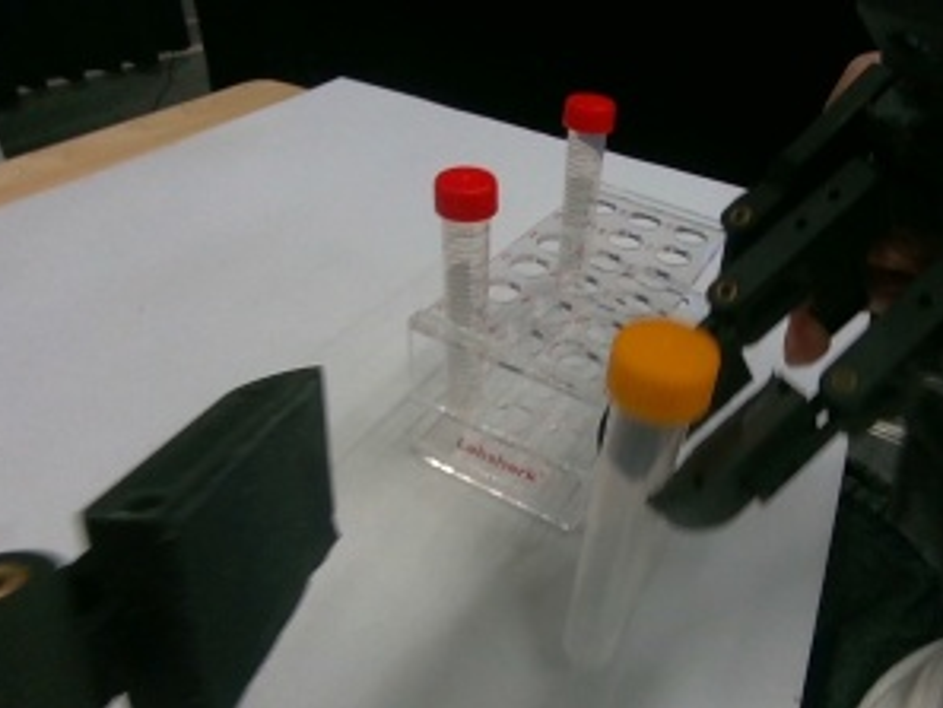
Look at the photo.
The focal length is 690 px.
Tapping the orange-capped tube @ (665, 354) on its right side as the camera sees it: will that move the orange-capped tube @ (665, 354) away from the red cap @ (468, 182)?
no
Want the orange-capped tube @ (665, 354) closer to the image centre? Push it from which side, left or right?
right
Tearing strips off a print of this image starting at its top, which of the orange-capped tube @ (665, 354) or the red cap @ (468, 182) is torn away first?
the red cap
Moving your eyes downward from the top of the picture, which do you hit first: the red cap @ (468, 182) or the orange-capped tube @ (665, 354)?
the red cap
